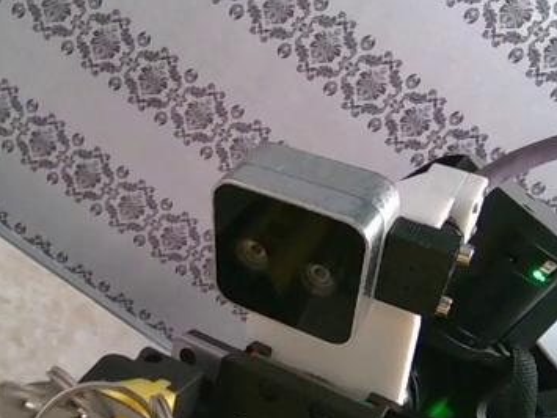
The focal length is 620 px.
I want the one farther from the camera, pixel <436, 352> or pixel <222, 208>. -> Looking at pixel <436, 352> and pixel <222, 208>, the one further back is pixel <436, 352>.
Of pixel <52, 294> and pixel <50, 198>, which one is farther from the camera? -> Between pixel <52, 294> and pixel <50, 198>, the one that lies farther from the camera is pixel <50, 198>.
How far into the scene is pixel <276, 131>, counting from the camera in centimetres? -> The depth at pixel <276, 131> is 65.8 centimetres.
Depth reading at pixel <200, 154> in centimetres? -> From the viewpoint of this photo, pixel <200, 154> is 66.8 centimetres away.
How far does the camera sit from pixel <174, 85> in centimetres? -> From where the picture was taken, pixel <174, 85> is about 64.4 centimetres away.
need distance pixel <436, 352> to pixel <174, 85>
Give it in centimetres. -> The distance of pixel <436, 352> from pixel <174, 85> is about 46.4 centimetres.
